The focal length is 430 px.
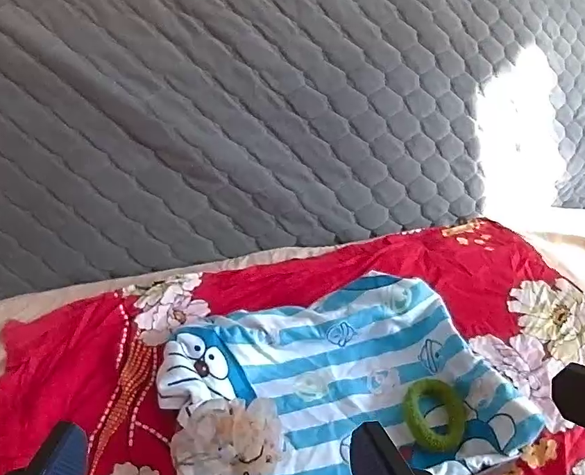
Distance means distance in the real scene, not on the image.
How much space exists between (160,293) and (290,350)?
196 millimetres

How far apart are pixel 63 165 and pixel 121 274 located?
198 millimetres

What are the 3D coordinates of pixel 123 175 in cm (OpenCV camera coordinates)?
(-24.1, -9.6, 58.5)

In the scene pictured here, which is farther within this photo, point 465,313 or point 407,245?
point 407,245

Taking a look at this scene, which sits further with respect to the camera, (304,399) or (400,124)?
(400,124)

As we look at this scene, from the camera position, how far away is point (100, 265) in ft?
2.032

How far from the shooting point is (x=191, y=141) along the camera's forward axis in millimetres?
600

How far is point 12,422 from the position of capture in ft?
1.190

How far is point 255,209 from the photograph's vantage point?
669 mm

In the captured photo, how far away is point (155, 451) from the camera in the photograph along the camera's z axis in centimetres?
36.1

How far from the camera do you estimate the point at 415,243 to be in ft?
2.156

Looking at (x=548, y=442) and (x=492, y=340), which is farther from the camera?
(x=492, y=340)

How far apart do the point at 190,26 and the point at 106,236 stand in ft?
1.108

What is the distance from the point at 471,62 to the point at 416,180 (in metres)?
0.250

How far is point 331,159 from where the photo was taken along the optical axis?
68.0 centimetres

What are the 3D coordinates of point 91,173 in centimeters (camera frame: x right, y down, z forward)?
(-28.4, -10.2, 56.7)

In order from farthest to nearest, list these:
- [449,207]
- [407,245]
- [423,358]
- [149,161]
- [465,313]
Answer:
[449,207], [407,245], [149,161], [465,313], [423,358]

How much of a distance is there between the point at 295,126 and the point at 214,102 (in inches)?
5.01

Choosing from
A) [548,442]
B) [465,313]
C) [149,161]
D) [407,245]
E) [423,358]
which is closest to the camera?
[548,442]

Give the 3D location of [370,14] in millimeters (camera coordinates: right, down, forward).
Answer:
(133, -354, 607)

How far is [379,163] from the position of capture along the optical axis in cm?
70.8

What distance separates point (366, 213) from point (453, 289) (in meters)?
0.225

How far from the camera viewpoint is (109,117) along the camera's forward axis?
548mm
